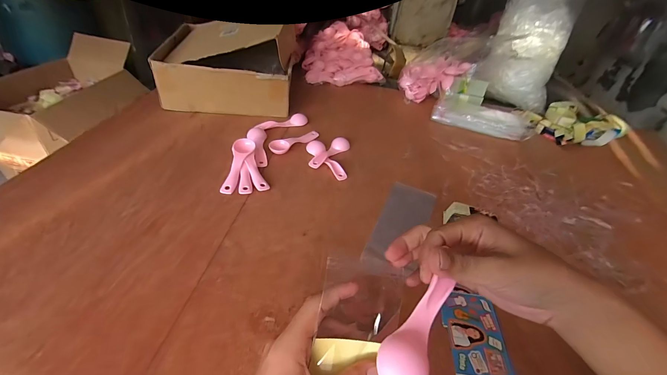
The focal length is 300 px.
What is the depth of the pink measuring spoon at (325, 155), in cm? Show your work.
Edges: (308, 163), (348, 140)
Physical size parallel to the image plane ≈ 8.4 cm
Apparent size = sqrt((348 - 308)^2 + (163 - 140)^2) = 46 px
Distance = focal length * physical size / apparent size = 300 * 8.4 / 46 = 54.8 cm
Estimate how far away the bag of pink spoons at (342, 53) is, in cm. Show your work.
Edges: (305, 76), (383, 76)
Physical size parallel to the image plane ≈ 23.4 cm
Apparent size = 383 - 305 = 78 px
Distance = focal length * physical size / apparent size = 300 * 23.4 / 78 = 90.0 cm
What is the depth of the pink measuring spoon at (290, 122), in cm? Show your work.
Edges: (253, 126), (307, 121)
Physical size parallel to the image plane ≈ 11.2 cm
Apparent size = sqrt((307 - 253)^2 + (126 - 121)^2) = 54 px
Distance = focal length * physical size / apparent size = 300 * 11.2 / 54 = 62.2 cm
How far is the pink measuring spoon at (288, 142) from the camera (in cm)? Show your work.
Edges: (268, 147), (319, 135)
Physical size parallel to the image plane ≈ 9.7 cm
Apparent size = sqrt((319 - 268)^2 + (147 - 135)^2) = 52 px
Distance = focal length * physical size / apparent size = 300 * 9.7 / 52 = 56.0 cm
